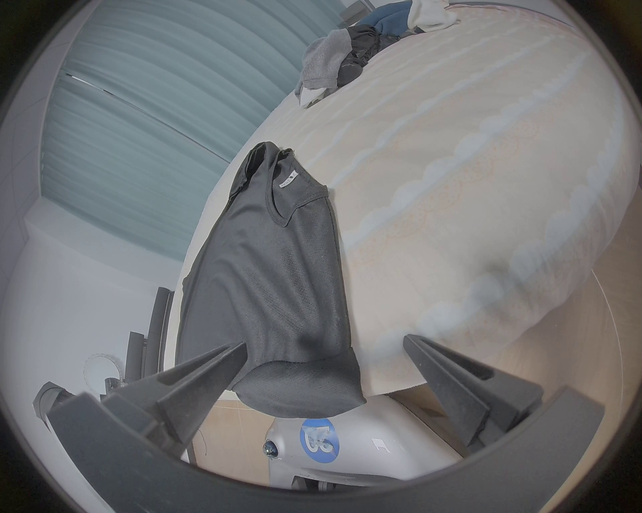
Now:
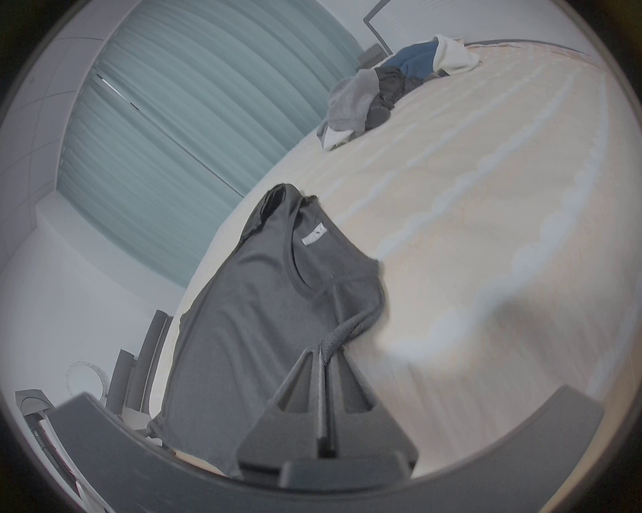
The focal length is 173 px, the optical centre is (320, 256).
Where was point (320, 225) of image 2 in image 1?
[293, 171]
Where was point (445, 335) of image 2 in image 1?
[370, 227]
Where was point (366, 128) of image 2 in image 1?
[339, 85]
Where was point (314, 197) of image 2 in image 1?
[290, 150]
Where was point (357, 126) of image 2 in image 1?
[330, 83]
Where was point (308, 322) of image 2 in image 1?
[282, 240]
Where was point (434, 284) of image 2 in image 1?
[366, 195]
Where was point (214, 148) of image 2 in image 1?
[195, 117]
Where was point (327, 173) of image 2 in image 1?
[302, 128]
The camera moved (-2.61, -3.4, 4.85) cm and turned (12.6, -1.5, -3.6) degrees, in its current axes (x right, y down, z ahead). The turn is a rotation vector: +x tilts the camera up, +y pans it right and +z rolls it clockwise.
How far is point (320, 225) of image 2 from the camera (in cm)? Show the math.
Match in image 1: (293, 171)
Lens distortion: small
With the camera's turn undone = (293, 171) rotated by (-12.6, 1.5, 3.6) degrees = (303, 213)
Parallax in x = 303 - 320 = -17 px
Pixels from centre = 303 - 320 = -17 px
Depth = (focal length * move right - pixels from centre * move ahead) / parallax = (173 * (-2.61) - (-17) * 4.85) / (-17) = (-451.53 - (-82.45)) / (-17) = -369.08 / (-17) = 21.7 cm
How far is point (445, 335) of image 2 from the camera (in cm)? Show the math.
Match in image 1: (370, 227)
Lens distortion: too large to triangulate
Depth by eye ~ 7.5 cm
